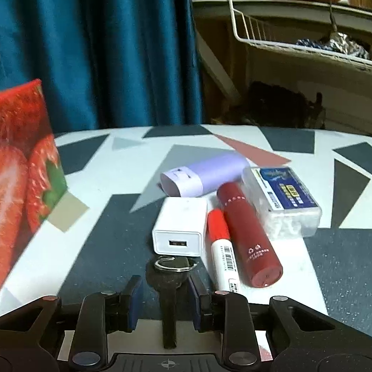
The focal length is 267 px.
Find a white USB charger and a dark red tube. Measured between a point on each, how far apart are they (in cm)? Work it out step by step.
White USB charger: at (181, 227), depth ≈ 18.8 cm
Dark red tube: at (249, 240), depth ≈ 17.8 cm
Gap in the image plane ≈ 4.8 cm
Depth gap = 18.8 − 17.8 = 1.0 cm
Total distance = √(gap in the image plane² + depth gap²) = √(4.8² + 1.0²) = 4.9 cm
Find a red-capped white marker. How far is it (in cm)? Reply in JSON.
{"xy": [222, 250], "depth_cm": 18.0}
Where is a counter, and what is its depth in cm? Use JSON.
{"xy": [356, 261], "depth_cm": 17.4}
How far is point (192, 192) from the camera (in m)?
0.244
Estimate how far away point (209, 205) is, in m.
0.248
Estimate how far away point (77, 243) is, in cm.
22.2
